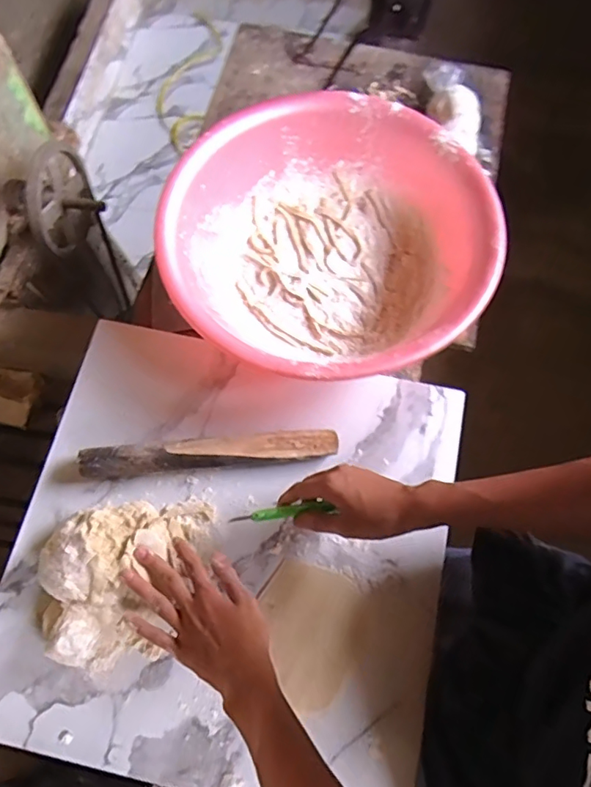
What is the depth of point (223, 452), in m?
0.611
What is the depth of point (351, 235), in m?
0.621
